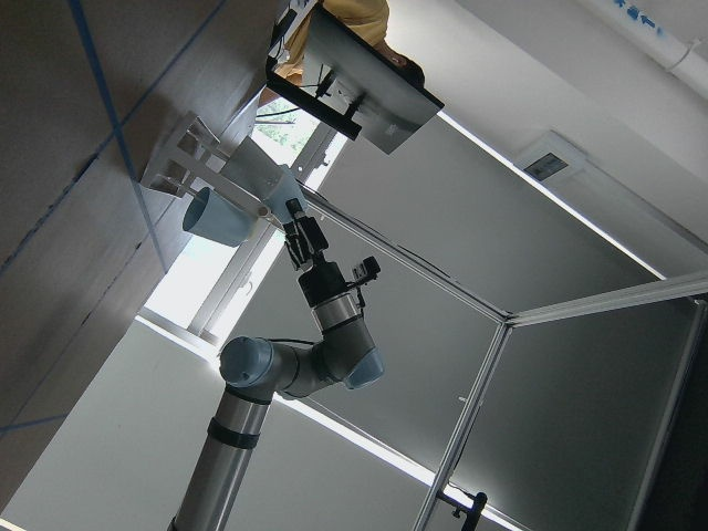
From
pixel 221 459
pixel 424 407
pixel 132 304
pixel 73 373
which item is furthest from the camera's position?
pixel 424 407

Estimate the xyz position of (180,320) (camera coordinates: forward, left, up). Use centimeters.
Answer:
(266.4, 89.9, -26.8)

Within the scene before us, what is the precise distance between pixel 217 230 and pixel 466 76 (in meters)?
2.10

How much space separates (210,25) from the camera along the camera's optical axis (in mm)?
656

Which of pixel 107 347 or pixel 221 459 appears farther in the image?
pixel 107 347

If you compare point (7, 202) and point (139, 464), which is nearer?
point (7, 202)

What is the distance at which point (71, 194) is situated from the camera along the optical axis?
0.56m

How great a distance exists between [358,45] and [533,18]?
1.62 meters

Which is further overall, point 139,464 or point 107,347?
point 139,464

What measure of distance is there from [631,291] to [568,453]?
7.017 feet

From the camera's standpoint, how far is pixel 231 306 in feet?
8.94

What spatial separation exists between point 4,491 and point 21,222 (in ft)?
2.75

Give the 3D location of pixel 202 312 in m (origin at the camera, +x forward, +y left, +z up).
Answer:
(2.676, 0.788, -0.229)

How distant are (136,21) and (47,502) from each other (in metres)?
2.33

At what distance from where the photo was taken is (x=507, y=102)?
100.33 inches

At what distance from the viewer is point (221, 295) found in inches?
106.29

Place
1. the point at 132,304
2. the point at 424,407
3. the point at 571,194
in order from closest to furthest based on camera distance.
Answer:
1. the point at 132,304
2. the point at 424,407
3. the point at 571,194

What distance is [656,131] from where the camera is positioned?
2.31 metres

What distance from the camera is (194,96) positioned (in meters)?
0.75

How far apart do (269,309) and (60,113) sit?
2147 millimetres

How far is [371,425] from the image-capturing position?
2574mm

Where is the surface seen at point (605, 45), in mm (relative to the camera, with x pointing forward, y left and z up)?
(2316, -1134, 1006)

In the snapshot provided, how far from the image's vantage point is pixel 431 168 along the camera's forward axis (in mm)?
2947
